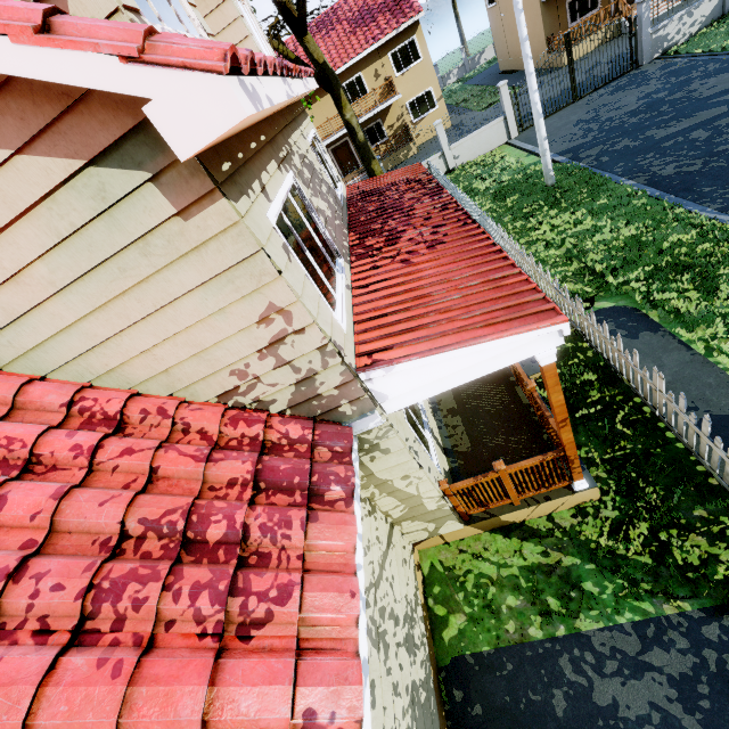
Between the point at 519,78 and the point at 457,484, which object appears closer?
the point at 457,484

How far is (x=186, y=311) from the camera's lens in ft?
10.2

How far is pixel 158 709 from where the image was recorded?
6.39 ft

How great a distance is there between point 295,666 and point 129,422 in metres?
2.42

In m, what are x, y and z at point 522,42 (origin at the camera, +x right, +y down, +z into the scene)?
(4.52, -9.23, 10.45)

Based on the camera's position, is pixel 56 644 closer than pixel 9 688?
No

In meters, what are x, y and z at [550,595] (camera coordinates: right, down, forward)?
(2.48, 3.07, 4.86)

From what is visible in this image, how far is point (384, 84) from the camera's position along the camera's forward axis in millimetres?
25312

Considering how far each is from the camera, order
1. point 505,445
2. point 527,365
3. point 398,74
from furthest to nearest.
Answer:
point 398,74 → point 527,365 → point 505,445

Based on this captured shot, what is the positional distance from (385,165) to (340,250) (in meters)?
24.7

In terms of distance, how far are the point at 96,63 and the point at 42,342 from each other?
7.86 feet

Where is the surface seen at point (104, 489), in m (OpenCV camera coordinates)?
(-1.98, 0.95, 2.78)

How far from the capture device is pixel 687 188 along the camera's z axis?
31.5 ft

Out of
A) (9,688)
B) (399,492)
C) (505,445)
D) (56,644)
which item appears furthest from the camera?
(505,445)

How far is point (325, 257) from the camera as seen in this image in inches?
186

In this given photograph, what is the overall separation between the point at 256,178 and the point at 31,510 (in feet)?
10.2

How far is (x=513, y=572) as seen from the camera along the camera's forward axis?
5234 mm

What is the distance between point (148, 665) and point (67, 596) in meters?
0.66

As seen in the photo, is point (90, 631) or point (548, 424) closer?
point (90, 631)

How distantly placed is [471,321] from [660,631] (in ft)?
13.7

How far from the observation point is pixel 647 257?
27.0 feet

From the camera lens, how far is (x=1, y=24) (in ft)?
5.82

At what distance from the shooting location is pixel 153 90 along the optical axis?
6.44 feet
